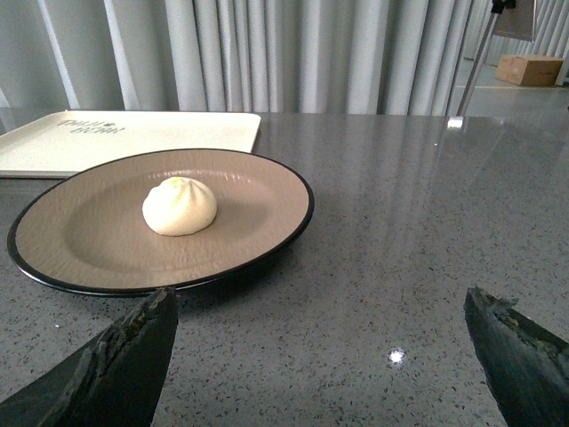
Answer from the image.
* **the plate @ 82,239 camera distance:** 26.3 cm
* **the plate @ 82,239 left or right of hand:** left
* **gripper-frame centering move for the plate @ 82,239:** 16.0 cm to the left, 7.6 cm down
